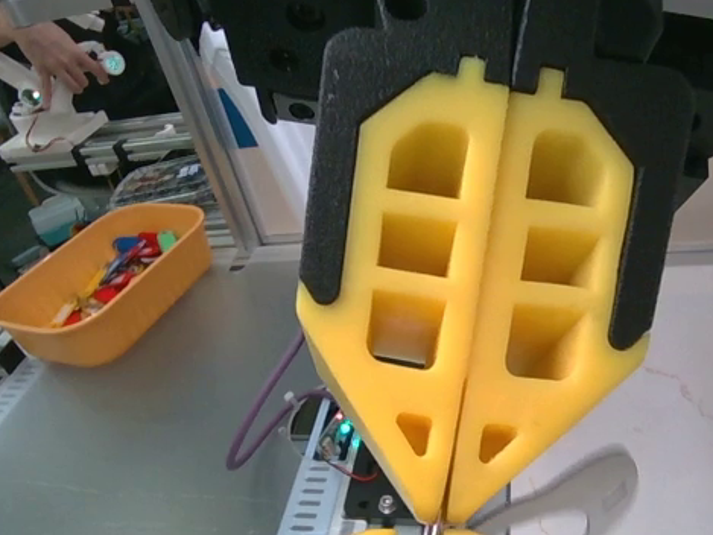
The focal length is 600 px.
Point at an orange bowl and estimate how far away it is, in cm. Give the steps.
Location: (117, 306)
Endpoints: (25, 351), (204, 214)
Apparent size = √((204 − 25)² + (351 − 214)²) = 225 px
Actual size ≈ 24.9 cm
Depth = focal length × actual size ÷ apparent size = 600 × 24.9 ÷ 225 = 66.4 cm
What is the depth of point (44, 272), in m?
0.696
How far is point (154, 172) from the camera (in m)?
0.923
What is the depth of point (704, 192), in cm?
66.5
